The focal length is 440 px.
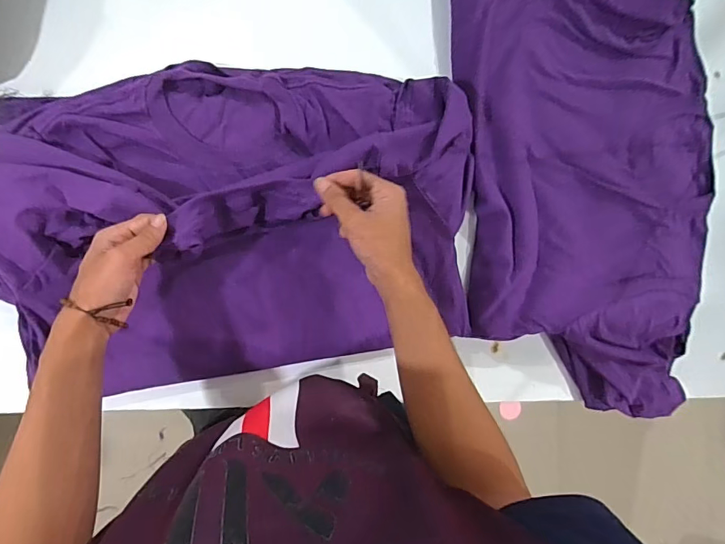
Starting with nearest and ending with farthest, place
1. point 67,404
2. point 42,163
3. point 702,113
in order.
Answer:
point 67,404, point 42,163, point 702,113

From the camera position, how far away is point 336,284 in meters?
0.55

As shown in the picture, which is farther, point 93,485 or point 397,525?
point 93,485

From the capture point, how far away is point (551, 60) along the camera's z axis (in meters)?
0.63

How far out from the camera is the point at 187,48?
552mm

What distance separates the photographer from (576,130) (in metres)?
0.64

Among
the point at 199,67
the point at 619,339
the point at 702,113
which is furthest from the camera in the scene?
the point at 702,113

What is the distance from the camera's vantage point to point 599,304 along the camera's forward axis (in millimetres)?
599

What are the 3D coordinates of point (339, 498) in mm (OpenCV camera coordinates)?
(-16, 150, 288)

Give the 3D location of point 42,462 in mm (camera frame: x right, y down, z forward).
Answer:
(-253, 151, 328)

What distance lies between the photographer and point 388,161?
52.8 cm

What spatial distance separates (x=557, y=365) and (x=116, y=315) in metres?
0.56

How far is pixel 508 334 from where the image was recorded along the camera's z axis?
1.926ft

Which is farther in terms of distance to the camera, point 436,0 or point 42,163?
point 436,0

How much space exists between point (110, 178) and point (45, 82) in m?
0.17

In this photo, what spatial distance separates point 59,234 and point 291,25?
0.40 metres

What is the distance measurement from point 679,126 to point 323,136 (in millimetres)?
527

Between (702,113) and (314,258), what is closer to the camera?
(314,258)

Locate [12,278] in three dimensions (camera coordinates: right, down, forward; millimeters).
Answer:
(-377, 7, 443)

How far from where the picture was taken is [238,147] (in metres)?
0.52

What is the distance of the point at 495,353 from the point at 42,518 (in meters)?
0.52

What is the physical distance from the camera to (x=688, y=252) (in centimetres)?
64.0

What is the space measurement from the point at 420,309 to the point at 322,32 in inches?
16.49
